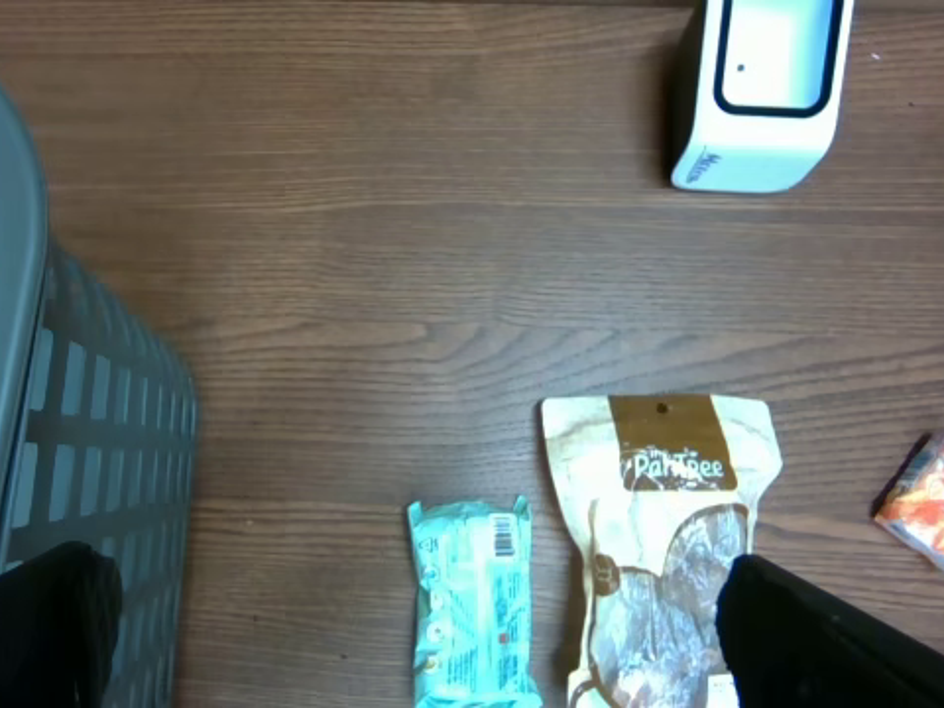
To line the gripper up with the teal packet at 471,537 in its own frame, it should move 35 mm right and 202 mm down.
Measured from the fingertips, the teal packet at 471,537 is 312 mm away.
